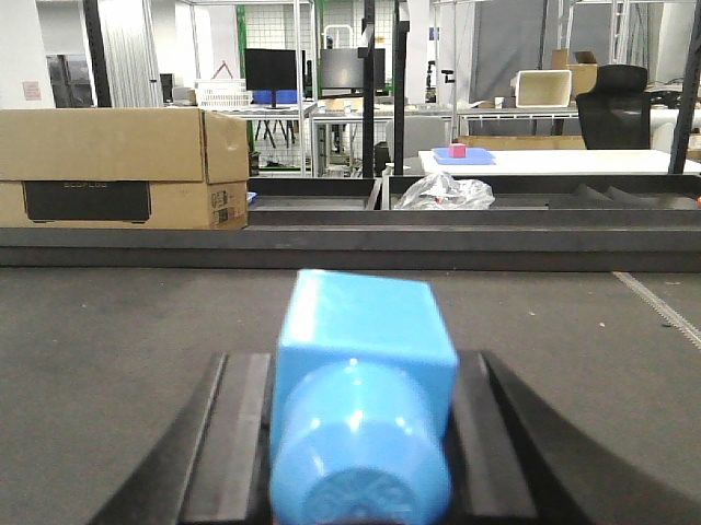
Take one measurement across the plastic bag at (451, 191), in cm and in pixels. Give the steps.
Actual span: about 25.7 cm
Edges: (406, 191), (491, 191)
Span in the image = 491 - 406 = 85 px
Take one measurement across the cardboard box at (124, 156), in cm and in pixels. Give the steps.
Actual span: about 21.1 cm
Edges: (124, 109), (124, 226)
Span in the image = 226 - 109 = 117 px
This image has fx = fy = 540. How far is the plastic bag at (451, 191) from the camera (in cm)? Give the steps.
Distance from the camera = focal length * actual span / span in the image = 540 * 25.7 / 85 = 163.3 cm
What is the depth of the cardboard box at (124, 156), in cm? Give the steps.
Distance from the camera = focal length * actual span / span in the image = 540 * 21.1 / 117 = 97.4 cm
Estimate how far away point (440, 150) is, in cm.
237.0
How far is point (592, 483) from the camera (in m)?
0.07
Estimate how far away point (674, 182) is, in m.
1.82
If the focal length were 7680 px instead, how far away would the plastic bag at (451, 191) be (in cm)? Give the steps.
Distance from the camera = focal length * actual span / span in the image = 7680 * 25.7 / 85 = 2322.1 cm
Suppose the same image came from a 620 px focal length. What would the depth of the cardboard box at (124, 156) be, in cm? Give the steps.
Distance from the camera = focal length * actual span / span in the image = 620 * 21.1 / 117 = 111.8 cm
